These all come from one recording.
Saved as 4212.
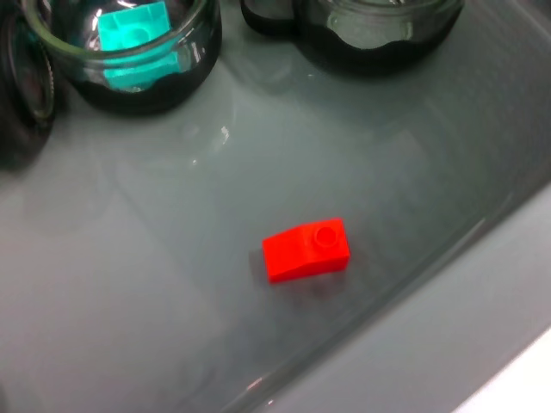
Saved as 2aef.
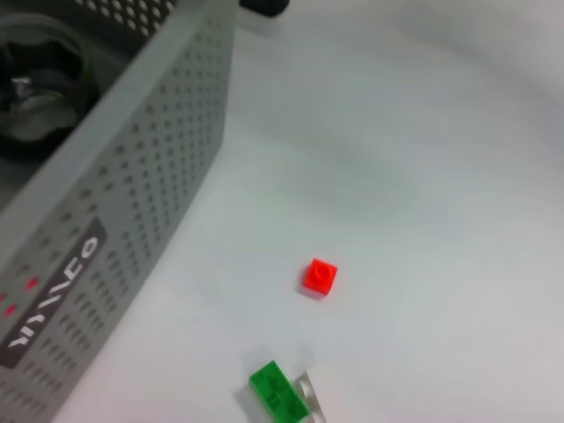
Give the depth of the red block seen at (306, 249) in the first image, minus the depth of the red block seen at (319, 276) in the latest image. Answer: -11.2cm
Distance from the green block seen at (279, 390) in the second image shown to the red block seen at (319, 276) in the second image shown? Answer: 6.6cm
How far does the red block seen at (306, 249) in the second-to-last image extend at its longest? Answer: 3.3cm
